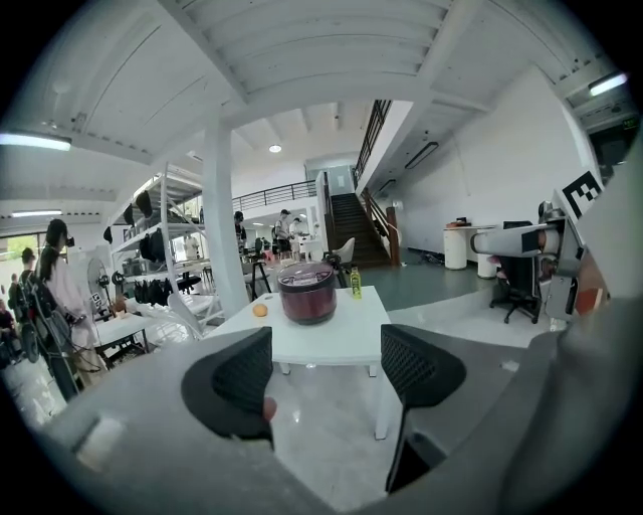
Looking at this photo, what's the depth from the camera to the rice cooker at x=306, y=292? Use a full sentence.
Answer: The camera is separated from the rice cooker at x=306, y=292 by 0.53 m.
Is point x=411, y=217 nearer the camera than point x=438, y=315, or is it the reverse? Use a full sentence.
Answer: From the camera's viewpoint, the closer of point x=411, y=217 and point x=438, y=315 is point x=438, y=315.
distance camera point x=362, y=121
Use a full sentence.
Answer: The estimated depth of point x=362, y=121 from the camera is 5.33 m.
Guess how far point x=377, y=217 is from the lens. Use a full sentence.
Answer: The distance between the camera and point x=377, y=217 comes out to 4.22 m.
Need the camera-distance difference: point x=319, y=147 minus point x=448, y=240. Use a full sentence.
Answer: Seen from the camera, point x=319, y=147 lies further off than point x=448, y=240 by about 3.99 m.
